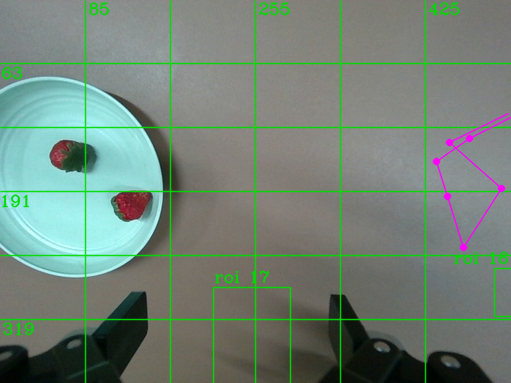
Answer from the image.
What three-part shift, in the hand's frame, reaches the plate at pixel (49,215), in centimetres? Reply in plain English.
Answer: 21.4 cm left, 2.5 cm up and 16.7 cm forward to get there.
